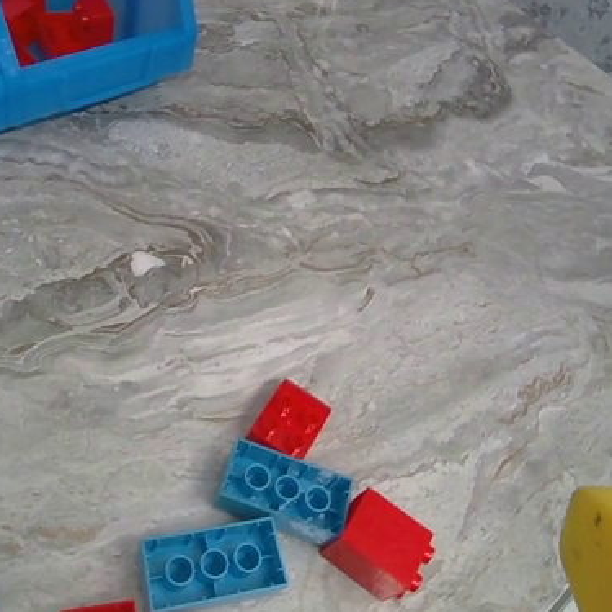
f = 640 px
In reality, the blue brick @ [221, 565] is 33 mm wide.
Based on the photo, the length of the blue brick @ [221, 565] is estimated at 63 mm.
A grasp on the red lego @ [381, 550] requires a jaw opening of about 43 mm.
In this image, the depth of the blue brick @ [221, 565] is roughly 293 mm.
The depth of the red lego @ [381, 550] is 300 mm.
